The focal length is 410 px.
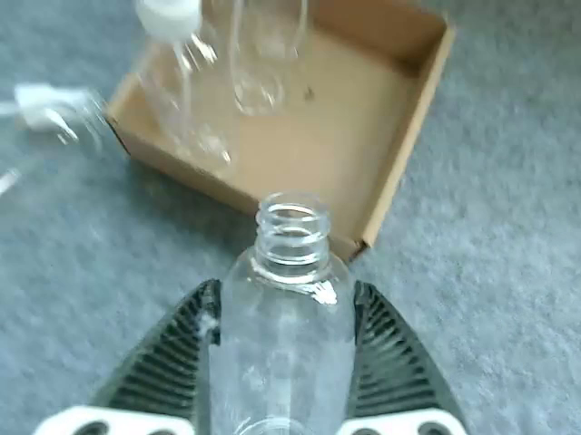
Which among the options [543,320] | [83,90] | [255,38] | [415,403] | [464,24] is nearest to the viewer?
[415,403]

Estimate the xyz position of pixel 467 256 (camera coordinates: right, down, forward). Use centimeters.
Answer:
(10.1, 2.3, 25.0)

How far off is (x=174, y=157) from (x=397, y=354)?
0.533 ft

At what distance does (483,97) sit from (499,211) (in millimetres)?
85

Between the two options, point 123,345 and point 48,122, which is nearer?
point 123,345

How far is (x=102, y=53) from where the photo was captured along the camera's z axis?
10.62 inches

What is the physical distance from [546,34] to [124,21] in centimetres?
31.0

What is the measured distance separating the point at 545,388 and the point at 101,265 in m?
0.256

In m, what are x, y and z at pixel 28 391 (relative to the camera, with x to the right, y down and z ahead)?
(-0.137, 0.088, 0.206)

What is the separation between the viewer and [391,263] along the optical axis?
0.244 meters

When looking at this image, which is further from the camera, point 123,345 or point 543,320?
point 543,320

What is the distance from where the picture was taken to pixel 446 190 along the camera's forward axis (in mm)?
263

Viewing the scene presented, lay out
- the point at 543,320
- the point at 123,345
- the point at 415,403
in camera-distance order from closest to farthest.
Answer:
the point at 415,403, the point at 123,345, the point at 543,320

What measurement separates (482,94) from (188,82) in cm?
20.2

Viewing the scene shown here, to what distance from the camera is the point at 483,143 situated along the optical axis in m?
0.277

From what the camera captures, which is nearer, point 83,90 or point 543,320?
point 543,320

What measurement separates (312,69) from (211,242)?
0.138 meters

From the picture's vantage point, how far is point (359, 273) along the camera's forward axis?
0.789ft

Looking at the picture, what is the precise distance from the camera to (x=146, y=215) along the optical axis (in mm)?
240

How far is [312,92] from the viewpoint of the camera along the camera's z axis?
0.904 ft

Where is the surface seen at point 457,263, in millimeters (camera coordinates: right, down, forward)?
(95, 27, 248)

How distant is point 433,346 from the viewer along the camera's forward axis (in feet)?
0.755

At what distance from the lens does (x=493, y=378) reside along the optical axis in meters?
0.227
